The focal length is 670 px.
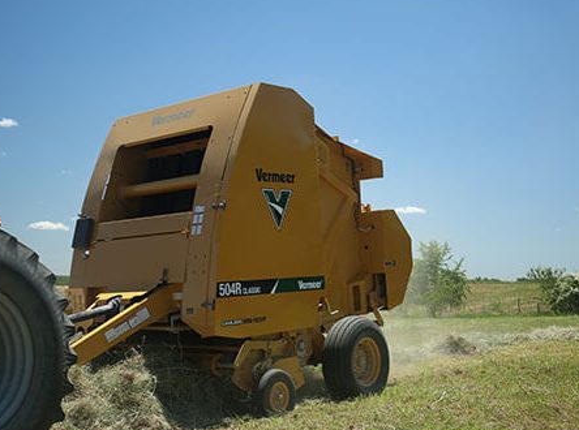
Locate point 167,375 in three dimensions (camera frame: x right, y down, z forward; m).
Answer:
(-1.14, 1.50, 6.16)

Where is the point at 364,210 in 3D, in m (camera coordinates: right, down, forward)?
(0.97, -0.06, 8.69)

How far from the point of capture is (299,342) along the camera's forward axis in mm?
7216

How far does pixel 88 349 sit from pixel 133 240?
5.29ft

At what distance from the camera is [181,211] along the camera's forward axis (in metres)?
7.10

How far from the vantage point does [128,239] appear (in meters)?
6.92

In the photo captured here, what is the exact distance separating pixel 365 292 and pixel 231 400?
258 cm

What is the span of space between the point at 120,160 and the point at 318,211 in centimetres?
228

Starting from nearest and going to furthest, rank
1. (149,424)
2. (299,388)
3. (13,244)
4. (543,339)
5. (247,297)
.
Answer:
(13,244), (149,424), (247,297), (299,388), (543,339)

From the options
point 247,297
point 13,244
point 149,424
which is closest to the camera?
point 13,244

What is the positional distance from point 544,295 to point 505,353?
709 inches

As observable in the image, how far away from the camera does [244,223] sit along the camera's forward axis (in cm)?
643

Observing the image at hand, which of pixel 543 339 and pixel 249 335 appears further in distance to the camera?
pixel 543 339

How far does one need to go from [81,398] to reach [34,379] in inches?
61.3

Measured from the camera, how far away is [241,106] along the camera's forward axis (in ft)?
22.1

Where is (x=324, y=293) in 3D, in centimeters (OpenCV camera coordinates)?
(38, 88, 743)

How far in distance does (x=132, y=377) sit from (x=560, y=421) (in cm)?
349

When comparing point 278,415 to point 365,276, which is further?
point 365,276

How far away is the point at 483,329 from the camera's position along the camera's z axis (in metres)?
16.8

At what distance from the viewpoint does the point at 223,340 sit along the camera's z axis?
261 inches

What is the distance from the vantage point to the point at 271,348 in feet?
22.3

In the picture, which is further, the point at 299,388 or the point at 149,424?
the point at 299,388

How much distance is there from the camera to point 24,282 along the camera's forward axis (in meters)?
3.88
